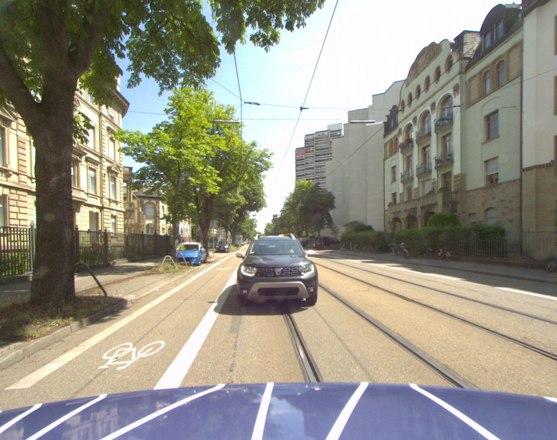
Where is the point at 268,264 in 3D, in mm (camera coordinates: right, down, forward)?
(-252, 1001, 6157)

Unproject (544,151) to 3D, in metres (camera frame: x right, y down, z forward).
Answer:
(16.24, -4.11, 17.97)

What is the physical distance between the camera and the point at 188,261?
16.5 meters

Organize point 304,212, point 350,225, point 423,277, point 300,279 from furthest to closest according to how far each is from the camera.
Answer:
1. point 304,212
2. point 350,225
3. point 423,277
4. point 300,279

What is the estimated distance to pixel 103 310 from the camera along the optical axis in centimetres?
618

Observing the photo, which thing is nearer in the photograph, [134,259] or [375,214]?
[134,259]

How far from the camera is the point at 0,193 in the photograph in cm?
1509

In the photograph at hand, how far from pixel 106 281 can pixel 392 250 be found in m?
23.9

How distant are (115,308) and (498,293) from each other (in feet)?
34.7

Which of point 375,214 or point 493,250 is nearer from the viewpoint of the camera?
point 493,250

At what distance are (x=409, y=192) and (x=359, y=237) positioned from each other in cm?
798

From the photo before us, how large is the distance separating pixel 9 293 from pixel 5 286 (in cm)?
96

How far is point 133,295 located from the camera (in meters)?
8.52

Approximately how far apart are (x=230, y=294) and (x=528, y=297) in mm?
8262

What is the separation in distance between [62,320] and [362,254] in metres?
24.4

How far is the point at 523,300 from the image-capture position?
23.6ft

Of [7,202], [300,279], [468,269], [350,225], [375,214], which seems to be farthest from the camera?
[350,225]

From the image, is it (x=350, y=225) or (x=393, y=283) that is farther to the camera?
(x=350, y=225)

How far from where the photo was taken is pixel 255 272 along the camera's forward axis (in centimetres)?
563

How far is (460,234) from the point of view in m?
18.4

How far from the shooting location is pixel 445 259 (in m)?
17.4

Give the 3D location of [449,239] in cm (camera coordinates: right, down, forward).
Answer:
(1091, 134, 1816)

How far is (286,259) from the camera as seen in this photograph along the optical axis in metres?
6.84
